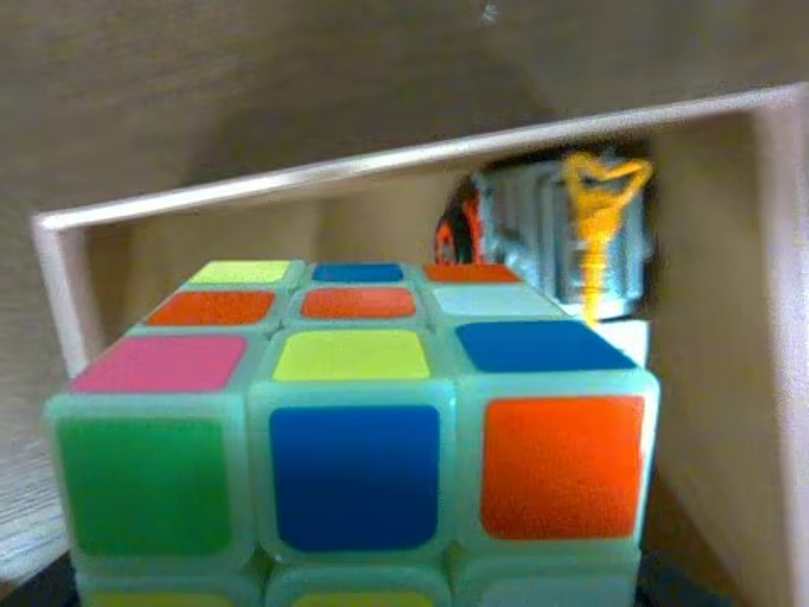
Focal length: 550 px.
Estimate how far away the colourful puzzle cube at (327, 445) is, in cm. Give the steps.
Actual size: about 2.0 cm
Edge pixels: (250, 445), (452, 445)
Size in the image = 452 - 250 = 202 px
Depth = focal length * actual size / size in the image = 550 * 2.0 / 202 = 5.4 cm
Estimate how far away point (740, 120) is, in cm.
14.9
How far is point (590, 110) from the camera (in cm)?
24.6
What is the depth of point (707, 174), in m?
0.164
